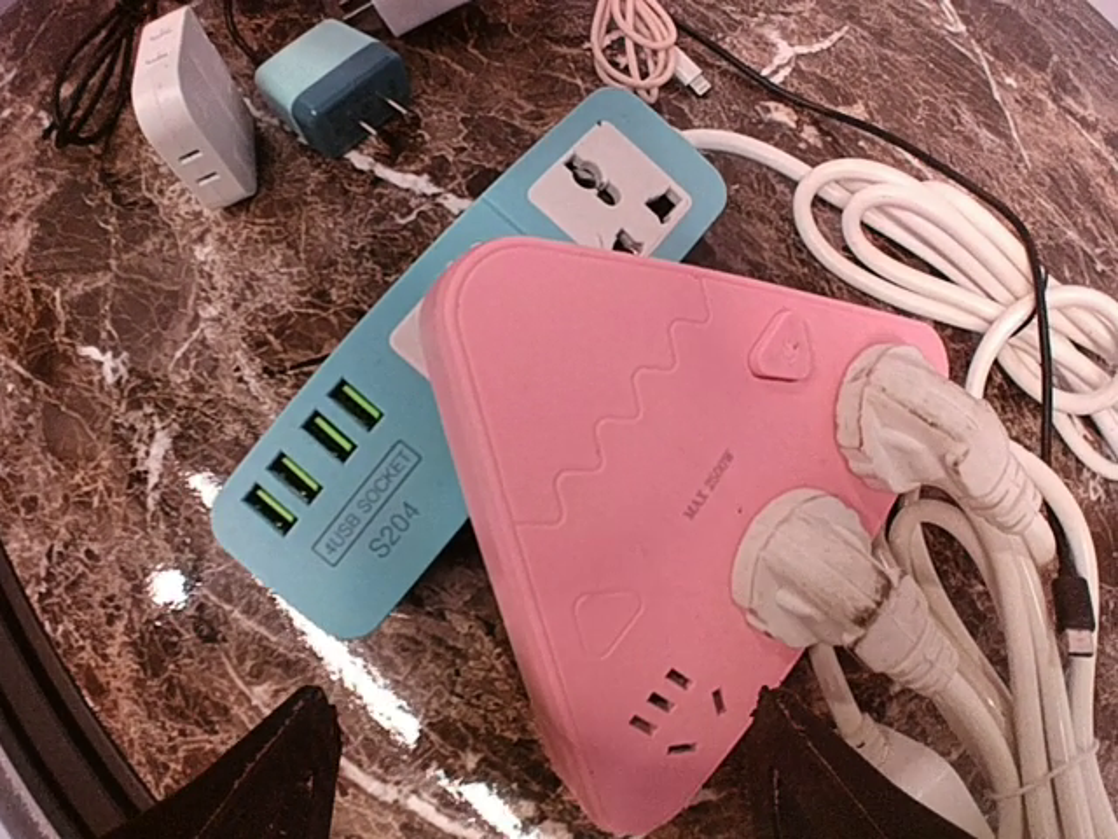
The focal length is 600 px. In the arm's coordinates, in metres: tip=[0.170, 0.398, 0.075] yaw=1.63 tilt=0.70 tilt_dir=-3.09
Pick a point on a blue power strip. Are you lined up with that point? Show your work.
Blue power strip: pixel (339, 507)
Going straight down, the gripper lands at: (545, 707)
Gap right in the image: about -0.046 m
Gap up in the image: about 0.041 m
Image right, in the arm's axes = (cos(yaw), sin(yaw)) = (cos(1.63), sin(1.63)) = (-0.059, 0.998)
Image up, in the arm's axes = (-sin(yaw), cos(yaw)) = (-0.998, -0.059)
Move = gap right * image right + gap up * image up = -0.046 * (-0.059, 0.998) + 0.041 * (-0.998, -0.059) = (-0.038, -0.048) m
Target = tip + move = (0.170, 0.398) + (-0.038, -0.048) = (0.132, 0.350) m
Length of the move = sqrt((-0.038)^2 + (-0.048)^2) = 0.061 m
Lined up (within 0.02 m)? 0.061 >= 0.02, so no
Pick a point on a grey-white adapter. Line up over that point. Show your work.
Grey-white adapter: pixel (193, 114)
Going straight down, the gripper lands at: (545, 707)
Gap right in the image: about -0.101 m
Gap up in the image: about 0.148 m
Image right, in the arm's axes = (cos(yaw), sin(yaw)) = (cos(1.63), sin(1.63)) = (-0.059, 0.998)
Image up, in the arm's axes = (-sin(yaw), cos(yaw)) = (-0.998, -0.059)
Move = gap right * image right + gap up * image up = -0.101 * (-0.059, 0.998) + 0.148 * (-0.998, -0.059) = (-0.142, -0.110) m
Target = tip + move = (0.170, 0.398) + (-0.142, -0.110) = (0.028, 0.288) m
Length of the move = sqrt((-0.142)^2 + (-0.110)^2) = 0.180 m
Lined up before the move (within 0.02 m)? 0.180 >= 0.02, so no
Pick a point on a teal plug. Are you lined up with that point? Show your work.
Teal plug: pixel (336, 83)
Going straight down, the gripper lands at: (545, 707)
Gap right in the image: about -0.069 m
Gap up in the image: about 0.178 m
Image right, in the arm's axes = (cos(yaw), sin(yaw)) = (cos(1.63), sin(1.63)) = (-0.059, 0.998)
Image up, in the arm's axes = (-sin(yaw), cos(yaw)) = (-0.998, -0.059)
Move = gap right * image right + gap up * image up = -0.069 * (-0.059, 0.998) + 0.178 * (-0.998, -0.059) = (-0.174, -0.079) m
Target = tip + move = (0.170, 0.398) + (-0.174, -0.079) = (-0.004, 0.319) m
Length of the move = sqrt((-0.174)^2 + (-0.079)^2) = 0.191 m
Lined up (within 0.02 m)? 0.191 >= 0.02, so no
